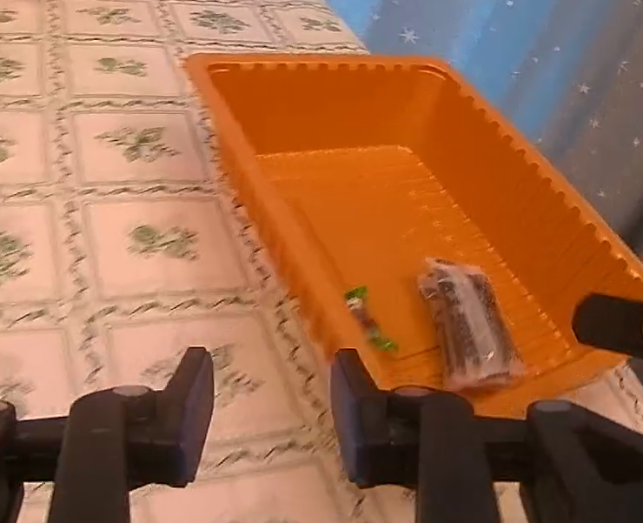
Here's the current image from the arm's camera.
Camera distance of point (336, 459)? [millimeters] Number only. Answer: 293
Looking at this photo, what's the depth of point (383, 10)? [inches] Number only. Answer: 37.3
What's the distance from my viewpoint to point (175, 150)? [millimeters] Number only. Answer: 410
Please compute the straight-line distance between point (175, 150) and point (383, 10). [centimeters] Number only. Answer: 65.0
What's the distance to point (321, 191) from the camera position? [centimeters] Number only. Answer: 42.4
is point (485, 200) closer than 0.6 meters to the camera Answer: Yes
